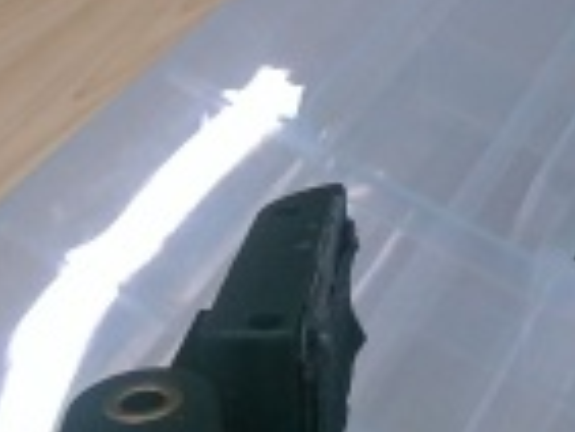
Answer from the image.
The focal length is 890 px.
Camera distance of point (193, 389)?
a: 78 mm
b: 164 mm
a
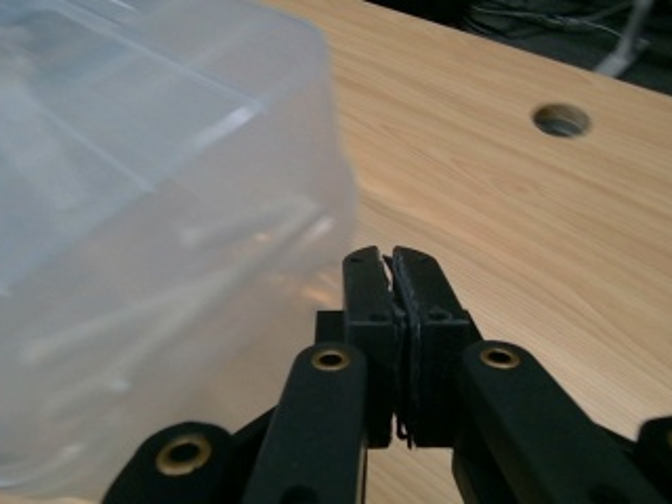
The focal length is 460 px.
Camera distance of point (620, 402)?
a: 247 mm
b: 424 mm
a
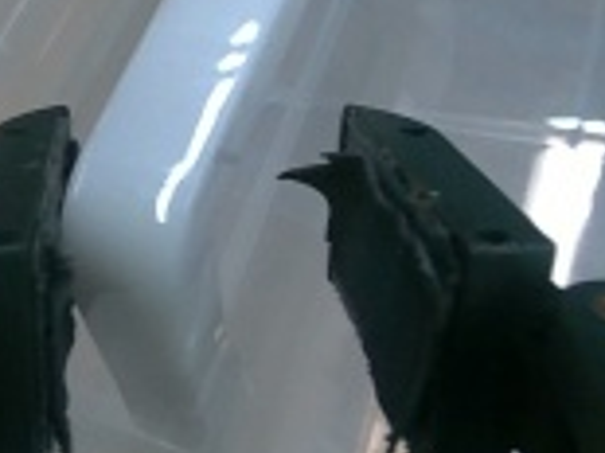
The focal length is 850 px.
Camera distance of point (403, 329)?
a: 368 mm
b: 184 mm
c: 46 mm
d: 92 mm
d
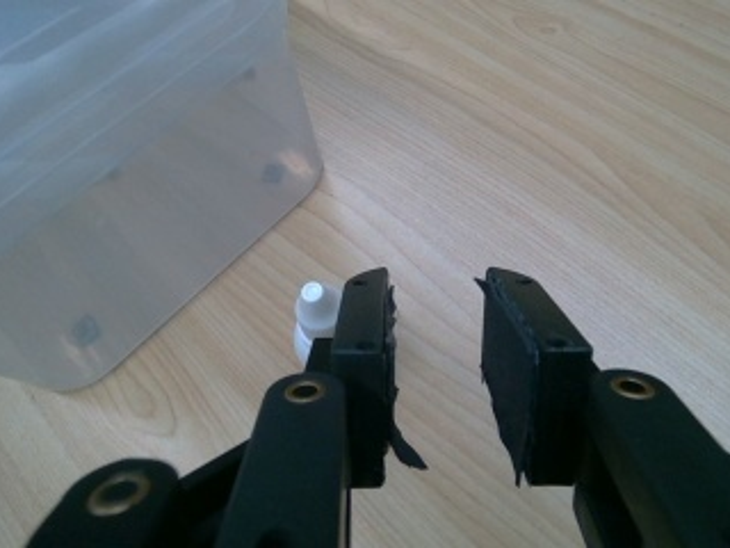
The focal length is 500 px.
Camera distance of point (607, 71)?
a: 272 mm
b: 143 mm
a
